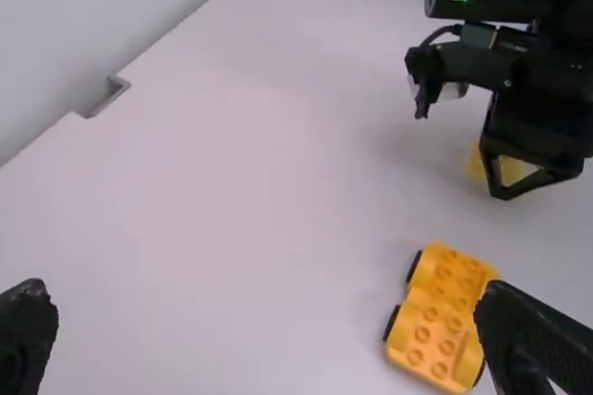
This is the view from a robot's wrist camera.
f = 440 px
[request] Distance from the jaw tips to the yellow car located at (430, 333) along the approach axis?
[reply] I'd say 0.134 meters.
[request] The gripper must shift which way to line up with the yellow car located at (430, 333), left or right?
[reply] Right!
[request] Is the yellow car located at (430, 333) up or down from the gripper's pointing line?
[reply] Move the gripper down.
